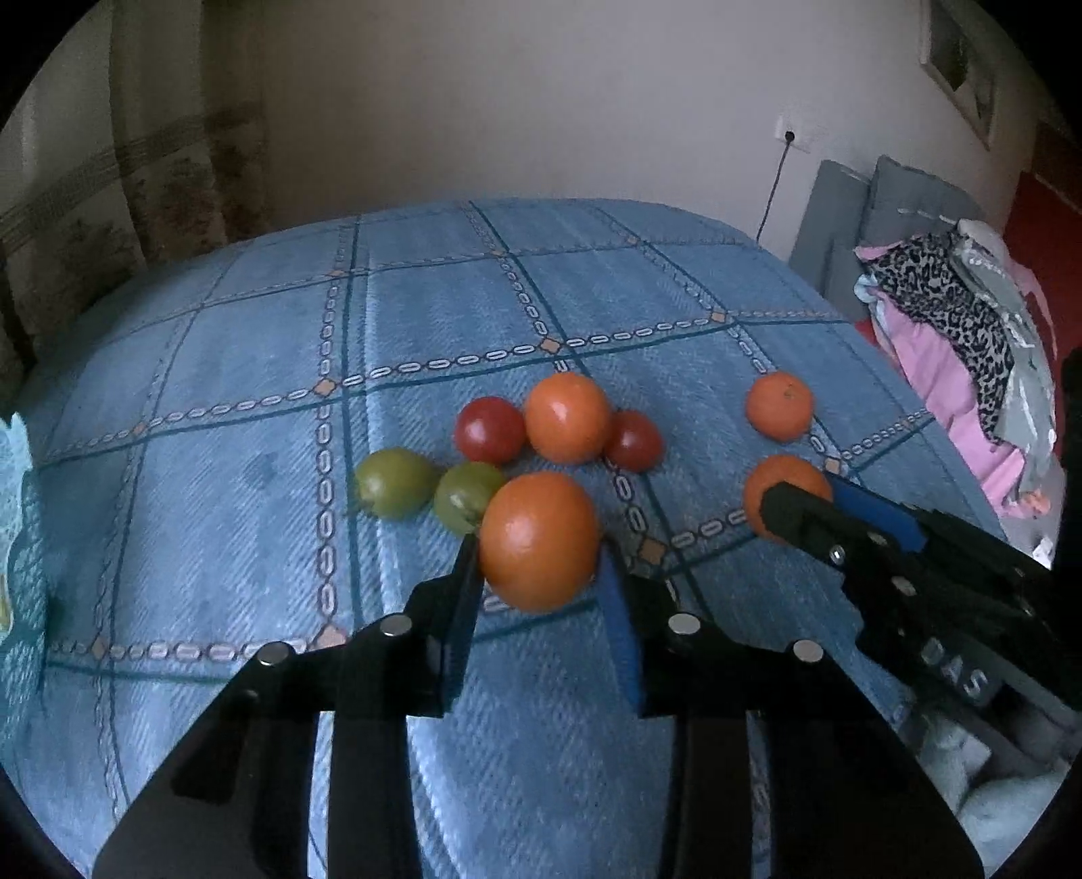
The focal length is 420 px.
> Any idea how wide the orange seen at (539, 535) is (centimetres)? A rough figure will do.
About 3 cm across.
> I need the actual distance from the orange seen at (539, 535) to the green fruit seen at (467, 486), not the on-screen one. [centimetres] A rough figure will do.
5 cm or so.
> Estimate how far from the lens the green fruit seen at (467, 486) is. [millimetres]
I'd say 143 mm.
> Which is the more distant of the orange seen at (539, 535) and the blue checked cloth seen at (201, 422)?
The blue checked cloth, by depth.
